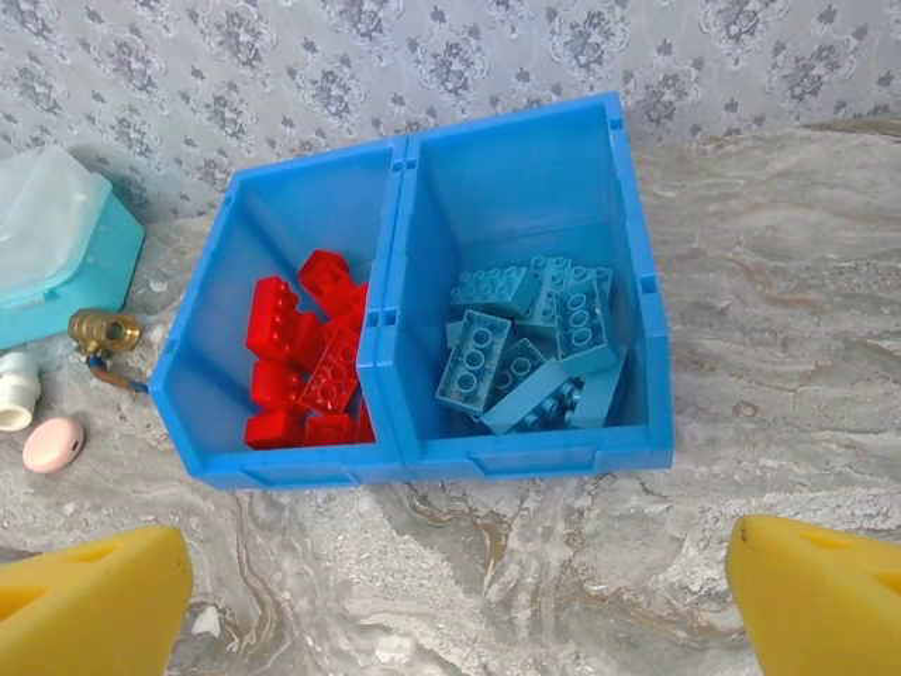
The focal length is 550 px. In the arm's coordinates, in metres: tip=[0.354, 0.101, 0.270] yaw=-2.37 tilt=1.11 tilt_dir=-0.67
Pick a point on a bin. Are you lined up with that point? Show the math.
Bin: at (423, 457)
Where the gripper would land if it went straight down: below the image
Error right in the image: about -0.073 m
Error up in the image: about 0.113 m
Image right, in the arm's axes = (cos(yaw), sin(yaw)) = (cos(-2.37), sin(-2.37)) = (-0.717, -0.697)
Image up, in the arm's axes = (-sin(yaw), cos(yaw)) = (0.697, -0.717)
Move = error right * image right + error up * image up = -0.073 * (-0.717, -0.697) + 0.113 * (0.697, -0.717) = (0.131, -0.030) m
New position = tip + move = (0.354, 0.101) + (0.131, -0.030) = (0.485, 0.071) m
Distance to move = sqrt(0.131^2 + (-0.030)^2) = 0.134 m
Lined up (within 0.02 m)? 0.134 >= 0.02, so no
